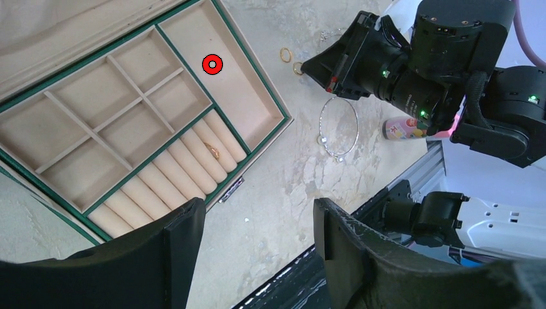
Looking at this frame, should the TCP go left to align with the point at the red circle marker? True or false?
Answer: true
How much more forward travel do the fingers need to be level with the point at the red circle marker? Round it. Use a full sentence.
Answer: For the fingertips to be even with the point at the red circle marker, the arm must advance 0.18m.
